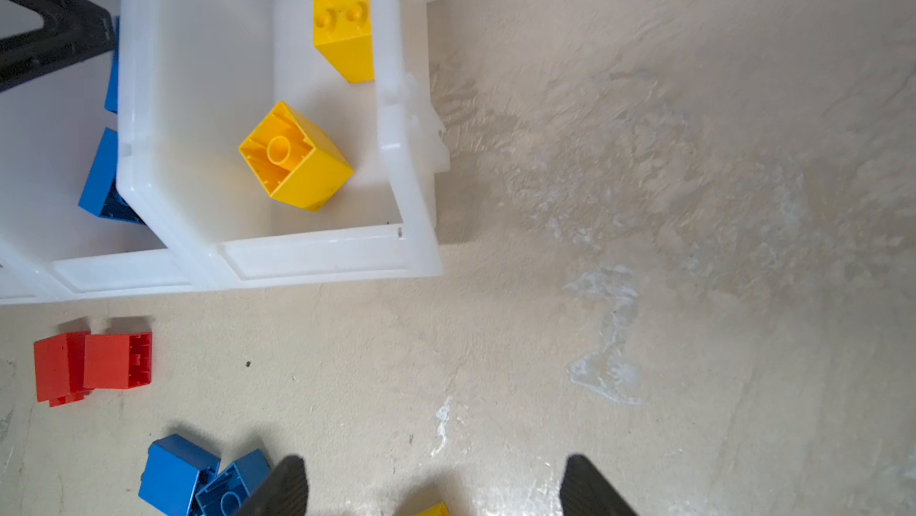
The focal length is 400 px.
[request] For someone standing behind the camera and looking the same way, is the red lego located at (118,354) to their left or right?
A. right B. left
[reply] B
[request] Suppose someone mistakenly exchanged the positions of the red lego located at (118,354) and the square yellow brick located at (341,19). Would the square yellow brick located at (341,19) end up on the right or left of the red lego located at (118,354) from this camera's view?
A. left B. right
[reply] A
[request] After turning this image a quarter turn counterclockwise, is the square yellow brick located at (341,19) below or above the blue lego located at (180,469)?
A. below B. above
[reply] B
